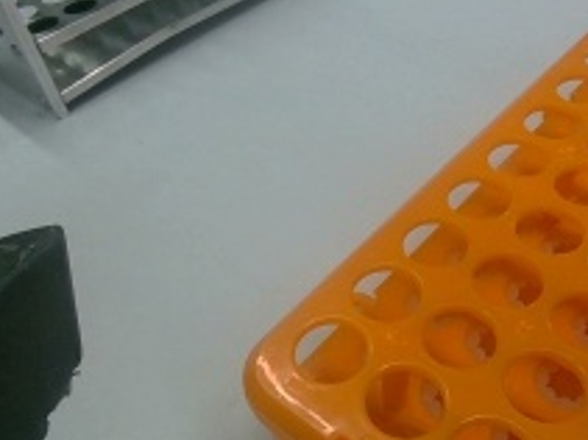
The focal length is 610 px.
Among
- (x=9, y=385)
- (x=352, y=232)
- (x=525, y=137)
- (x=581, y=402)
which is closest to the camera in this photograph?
(x=9, y=385)

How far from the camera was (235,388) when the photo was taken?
0.200 meters

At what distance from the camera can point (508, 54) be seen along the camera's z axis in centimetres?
32.3

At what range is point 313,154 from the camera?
284 millimetres

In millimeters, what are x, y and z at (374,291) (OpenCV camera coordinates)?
(22, 20, 166)

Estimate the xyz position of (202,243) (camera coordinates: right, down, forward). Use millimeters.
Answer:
(-38, 10, 252)

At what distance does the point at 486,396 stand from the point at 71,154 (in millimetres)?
247

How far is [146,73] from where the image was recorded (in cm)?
35.9

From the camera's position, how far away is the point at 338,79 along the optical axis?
1.074 feet

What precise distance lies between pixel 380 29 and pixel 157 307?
0.721 feet

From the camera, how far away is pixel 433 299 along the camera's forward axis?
0.154 metres

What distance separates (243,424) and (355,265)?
0.066m

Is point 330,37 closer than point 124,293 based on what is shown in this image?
No

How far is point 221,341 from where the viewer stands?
0.215 meters

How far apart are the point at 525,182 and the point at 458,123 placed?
0.111 m

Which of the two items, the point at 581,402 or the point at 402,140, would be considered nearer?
the point at 581,402

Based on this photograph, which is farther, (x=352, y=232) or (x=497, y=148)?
(x=352, y=232)

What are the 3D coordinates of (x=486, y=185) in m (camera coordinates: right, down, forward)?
(0.058, -0.010, 0.184)

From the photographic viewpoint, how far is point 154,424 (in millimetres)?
195

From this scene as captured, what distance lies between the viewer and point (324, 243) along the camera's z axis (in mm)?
242

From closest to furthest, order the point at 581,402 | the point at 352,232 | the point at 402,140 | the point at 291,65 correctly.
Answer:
1. the point at 581,402
2. the point at 352,232
3. the point at 402,140
4. the point at 291,65

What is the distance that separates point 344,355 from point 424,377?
0.021m
